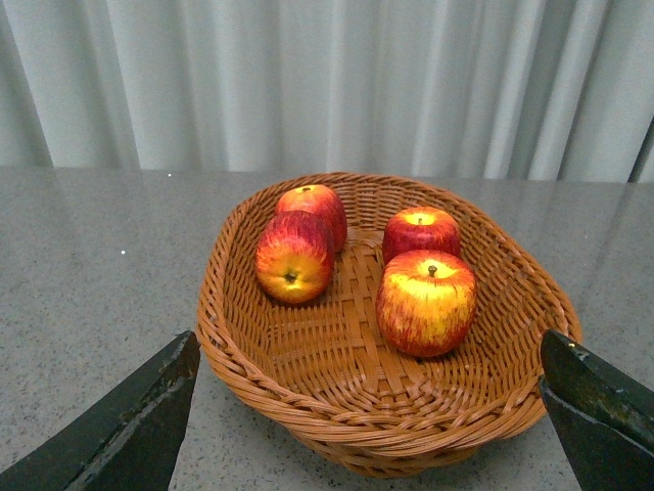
How much left-right adjustment before the fingers are lined up with the smaller apple seen at (420, 231)?
A: 0.07 m to the right B: 0.07 m to the left
A
How far forward until the jaws are level with the tipped apple seen at (294, 258)?
A: 0.19 m B: 0.28 m
A
How far must you still advance to be level with the smaller apple seen at (420, 231)?
A: 0.22 m B: 0.36 m C: 0.13 m
A
What side-to-side motion aligns the claw with the tipped apple seen at (294, 258)?
A: 0.03 m to the right B: 0.03 m to the left
B
